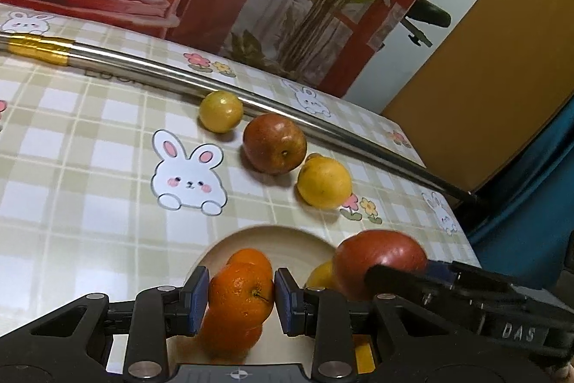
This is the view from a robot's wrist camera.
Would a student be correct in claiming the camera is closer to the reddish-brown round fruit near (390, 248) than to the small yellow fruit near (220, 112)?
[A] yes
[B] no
A
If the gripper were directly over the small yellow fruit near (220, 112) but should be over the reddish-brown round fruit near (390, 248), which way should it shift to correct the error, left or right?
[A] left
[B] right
B
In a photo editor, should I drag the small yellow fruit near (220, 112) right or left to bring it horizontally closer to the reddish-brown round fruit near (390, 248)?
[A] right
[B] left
A
